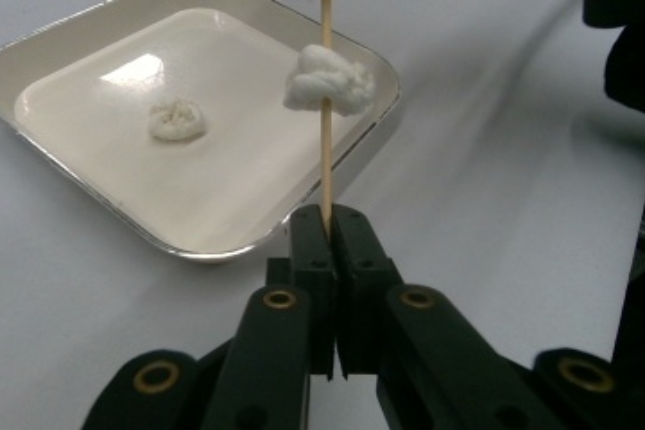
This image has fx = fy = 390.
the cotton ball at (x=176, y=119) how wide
23 mm
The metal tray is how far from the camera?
161 mm
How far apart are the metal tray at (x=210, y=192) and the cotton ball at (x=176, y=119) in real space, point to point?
37 mm
